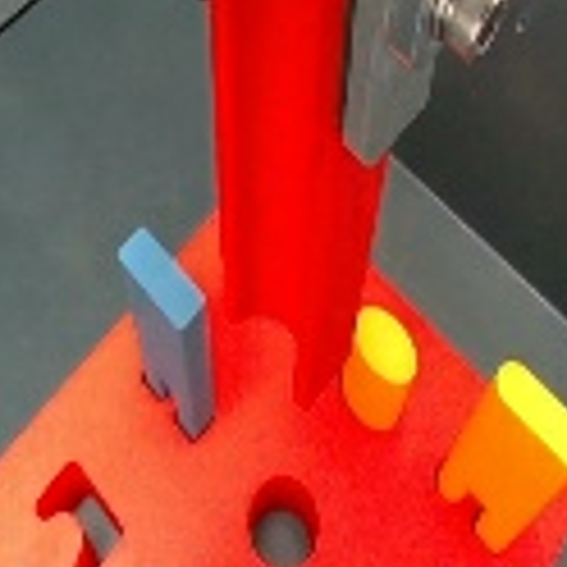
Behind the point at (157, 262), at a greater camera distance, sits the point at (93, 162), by 19.2 cm.
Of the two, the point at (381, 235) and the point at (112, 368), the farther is the point at (381, 235).
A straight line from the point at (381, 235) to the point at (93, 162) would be 20.3 cm long.
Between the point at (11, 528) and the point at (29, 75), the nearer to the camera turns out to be the point at (11, 528).
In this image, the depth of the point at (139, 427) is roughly 38.0 cm.
